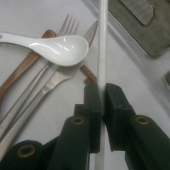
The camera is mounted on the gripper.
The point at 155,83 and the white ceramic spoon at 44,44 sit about 15 centimeters from each other.
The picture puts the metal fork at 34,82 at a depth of 19 centimeters.
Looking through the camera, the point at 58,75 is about 19 centimeters away.
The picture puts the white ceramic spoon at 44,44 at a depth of 19 centimeters.
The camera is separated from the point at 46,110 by 18 centimeters.
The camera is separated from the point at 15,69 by 19 centimeters.
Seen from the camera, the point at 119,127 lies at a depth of 7 centimeters.
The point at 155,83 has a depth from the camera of 20 centimeters.
